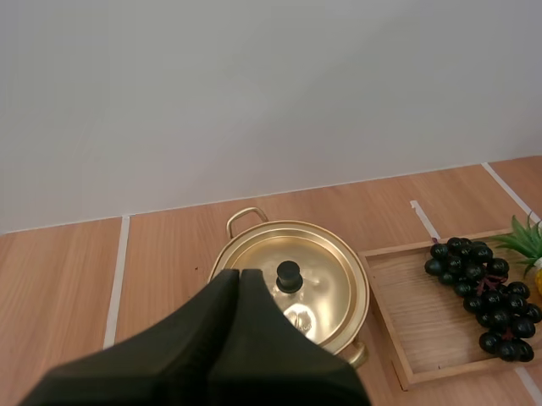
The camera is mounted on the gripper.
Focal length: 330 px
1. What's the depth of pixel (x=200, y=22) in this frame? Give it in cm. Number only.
33.3
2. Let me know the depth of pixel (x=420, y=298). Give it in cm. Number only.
40.6
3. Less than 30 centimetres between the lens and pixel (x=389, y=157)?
no
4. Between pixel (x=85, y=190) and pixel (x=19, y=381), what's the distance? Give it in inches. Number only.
9.4
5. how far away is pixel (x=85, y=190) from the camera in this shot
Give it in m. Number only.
0.467
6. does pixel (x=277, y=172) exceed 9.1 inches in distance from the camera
yes
